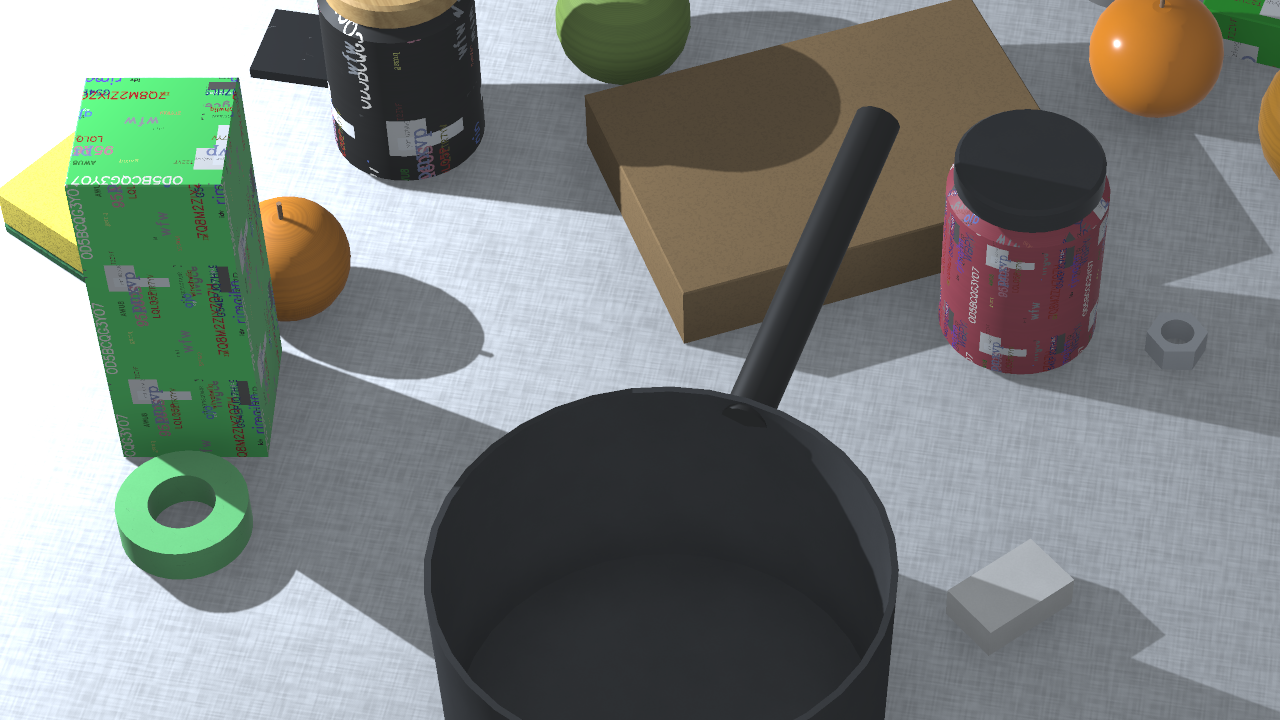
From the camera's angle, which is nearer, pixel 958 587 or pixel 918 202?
pixel 958 587

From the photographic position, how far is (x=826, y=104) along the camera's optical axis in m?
1.683

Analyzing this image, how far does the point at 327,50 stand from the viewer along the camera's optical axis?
1.659 metres

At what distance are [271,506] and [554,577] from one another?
14.5cm

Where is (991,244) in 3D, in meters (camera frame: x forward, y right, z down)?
(1.538, 0.164, -0.054)

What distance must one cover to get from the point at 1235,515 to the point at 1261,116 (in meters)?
0.228

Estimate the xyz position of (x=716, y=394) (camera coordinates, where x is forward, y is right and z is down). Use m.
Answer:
(1.450, 0.034, 0.015)

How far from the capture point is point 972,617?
1.489 metres

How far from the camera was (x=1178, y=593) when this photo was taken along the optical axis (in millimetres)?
1515

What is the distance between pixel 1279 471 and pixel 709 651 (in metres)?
0.290

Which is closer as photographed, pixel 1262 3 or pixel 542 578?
pixel 542 578

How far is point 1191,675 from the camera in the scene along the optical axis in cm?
148.4

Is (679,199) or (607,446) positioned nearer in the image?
(607,446)

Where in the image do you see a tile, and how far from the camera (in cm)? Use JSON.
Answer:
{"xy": [291, 50], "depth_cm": 176.5}

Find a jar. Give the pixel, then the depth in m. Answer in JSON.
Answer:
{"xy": [1023, 241], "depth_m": 1.533}

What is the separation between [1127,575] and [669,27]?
1.285 feet

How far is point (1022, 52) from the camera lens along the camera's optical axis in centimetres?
175.9

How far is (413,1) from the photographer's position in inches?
63.63

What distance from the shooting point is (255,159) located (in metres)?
1.719
